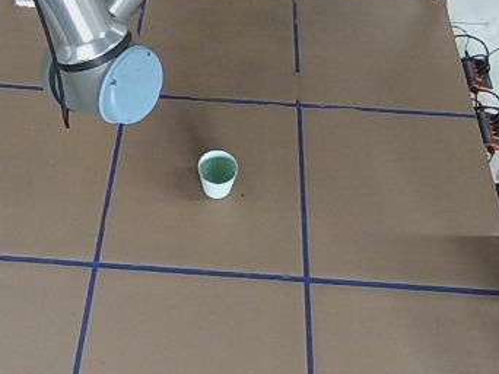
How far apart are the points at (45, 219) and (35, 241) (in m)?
0.05
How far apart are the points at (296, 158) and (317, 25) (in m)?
0.41
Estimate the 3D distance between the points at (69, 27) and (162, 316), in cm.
54.8
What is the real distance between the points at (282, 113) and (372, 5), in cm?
44.0
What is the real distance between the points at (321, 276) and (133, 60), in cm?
55.7
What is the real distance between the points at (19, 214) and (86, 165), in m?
0.17
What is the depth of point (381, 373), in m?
0.92
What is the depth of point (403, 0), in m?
1.44
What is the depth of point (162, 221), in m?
1.07
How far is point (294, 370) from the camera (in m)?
0.92
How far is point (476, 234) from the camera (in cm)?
105.9
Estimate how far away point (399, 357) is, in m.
0.93
